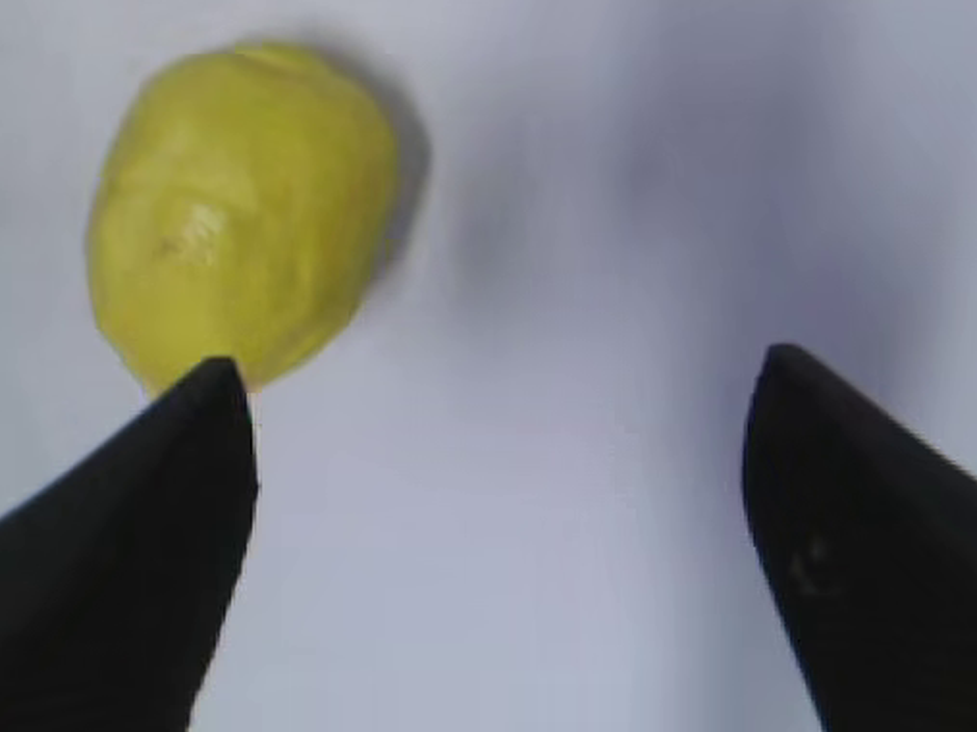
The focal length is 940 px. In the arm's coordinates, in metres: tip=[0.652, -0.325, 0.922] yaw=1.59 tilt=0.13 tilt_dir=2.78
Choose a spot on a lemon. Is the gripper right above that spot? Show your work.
Lemon: pixel (241, 212)
Where the gripper would land: (470, 185)
Offset right in the picture ~ -0.045 m
Offset up in the picture ~ 0.011 m (as if seen from straight overhead; perspective puts the point's pixel below the landing spot)
Picture right, in the arm's axes = (cos(yaw), sin(yaw)) = (cos(1.59), sin(1.59)) = (-0.019, 1.000)
Picture up, in the arm's axes = (-sin(yaw), cos(yaw)) = (-1.000, -0.019)
Move = offset right * picture right + offset up * picture up = -0.045 * (-0.019, 1.000) + 0.011 * (-1.000, -0.019) = (-0.010, -0.045) m
Target = tip + move = (0.652, -0.325) + (-0.010, -0.045) = (0.642, -0.370) m
Distance to move = sqrt((-0.010)**2 + (-0.045)**2) = 0.046 m
Lined up (within 0.02 m)? 0.046 >= 0.02, so no
